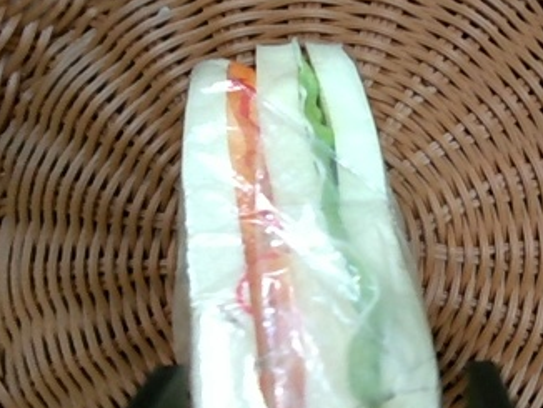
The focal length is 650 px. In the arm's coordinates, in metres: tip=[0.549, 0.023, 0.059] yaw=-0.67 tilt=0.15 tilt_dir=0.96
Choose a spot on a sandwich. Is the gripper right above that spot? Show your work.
Sandwich: pixel (305, 307)
Spot straight below the gripper: (320, 356)
Error right in the picture ≈ 0.000 m
Error up in the picture ≈ 0.019 m
Picture right, in the arm's axes = (cos(yaw), sin(yaw)) = (cos(-0.67), sin(-0.67)) = (0.784, -0.621)
Picture up, in the arm's axes = (-sin(yaw), cos(yaw)) = (0.621, 0.784)
Move = error right · picture right + error up · picture up = 0.000 · (0.784, -0.621) + 0.019 · (0.621, 0.784) = (0.012, 0.015) m
Goal = tip + move = (0.549, 0.023) + (0.012, 0.015) = (0.561, 0.038) m
Distance to move = √(0.012² + 0.015²) = 0.019 m
Lined up (within 0.02 m)? 0.019 < 0.02, so yes
